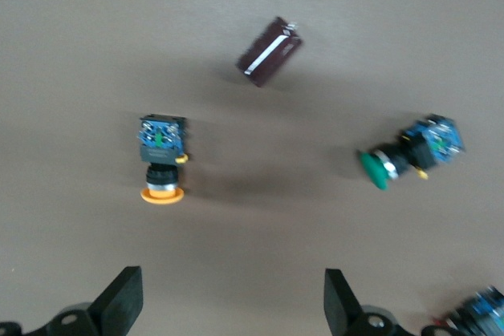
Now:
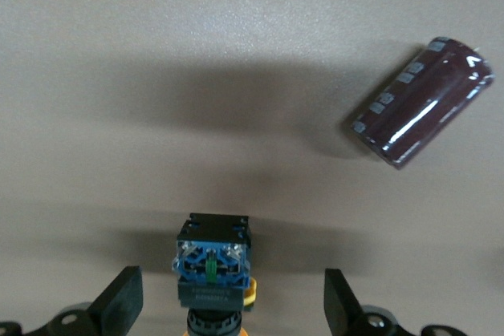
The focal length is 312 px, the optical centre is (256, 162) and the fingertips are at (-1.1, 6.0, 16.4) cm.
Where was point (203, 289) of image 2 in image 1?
[153, 150]
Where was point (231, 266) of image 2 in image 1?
[169, 137]
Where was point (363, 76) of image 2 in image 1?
[247, 36]
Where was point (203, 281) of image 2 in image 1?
[153, 145]
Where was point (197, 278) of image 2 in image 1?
[150, 143]
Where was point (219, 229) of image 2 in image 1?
[164, 119]
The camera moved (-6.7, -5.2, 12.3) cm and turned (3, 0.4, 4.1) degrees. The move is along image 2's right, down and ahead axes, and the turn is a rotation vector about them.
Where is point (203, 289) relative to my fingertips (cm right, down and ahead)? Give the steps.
Match in image 1: (153, 150)
Lens distortion: small
Corrected for the turn = (153, 150) rotated by (-3, -0.4, -4.1) degrees = (151, 174)
Shift in y = 174 - 289 = -115 px
Pixels from centre = 174 - 162 = 12 px
Depth = (focal length · move down - pixels from centre · move ahead) / shift = (312 · (-5.2) - 12 · 12.3) / (-115) = (-1622.4 - 147.6) / (-115) = -1770 / (-115) = 15.4 cm
Right of the camera = (x - centre x) · depth / focal length = (203 - 256) · 15.4 / 312 = -2.6 cm
Down from the camera = (y - centre y) · depth / focal length = (289 - 162) · 15.4 / 312 = 6.3 cm
From the fingertips = (right, down, depth) - fingertips = (-2.6, 6.3, 15.4) - (-1.1, 6.0, 16.4) = (-1.5, 0.3, -1.0) cm
Between the fingers? yes
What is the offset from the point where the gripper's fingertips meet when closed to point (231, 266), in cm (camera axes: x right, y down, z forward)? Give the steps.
Match in image 1: (169, 137)
Lens distortion: small
Corrected for the turn = (169, 137) rotated by (-3, -0.4, -4.1) degrees = (166, 160)
Shift in y = 160 - 266 = -106 px
Pixels from centre = 160 - 162 = -2 px
Depth = (focal length · move down - pixels from centre · move ahead) / shift = (312 · (-5.2) - (-2) · 12.3) / (-106) = (-1622.4 - (-24.6)) / (-106) = -1597.8 / (-106) = 15.1 cm
Right of the camera = (x - centre x) · depth / focal length = (231 - 256) · 15.1 / 312 = -1.2 cm
Down from the camera = (y - centre y) · depth / focal length = (266 - 162) · 15.1 / 312 = 5.0 cm
From the fingertips = (right, down, depth) - fingertips = (-1.2, 5.0, 15.1) - (-1.1, 6.0, 16.4) = (-0.1, -1.0, -1.3) cm
Between the fingers? maybe
